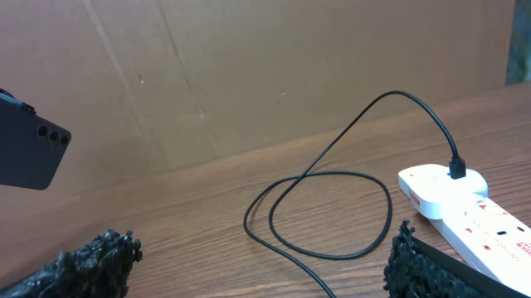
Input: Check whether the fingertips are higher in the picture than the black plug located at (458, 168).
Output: No.
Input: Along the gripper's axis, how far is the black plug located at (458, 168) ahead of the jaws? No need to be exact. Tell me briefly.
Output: Something like 20 cm.
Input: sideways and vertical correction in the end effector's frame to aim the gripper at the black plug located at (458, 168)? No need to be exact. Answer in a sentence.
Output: Move the gripper 23 cm to the right and 8 cm down.
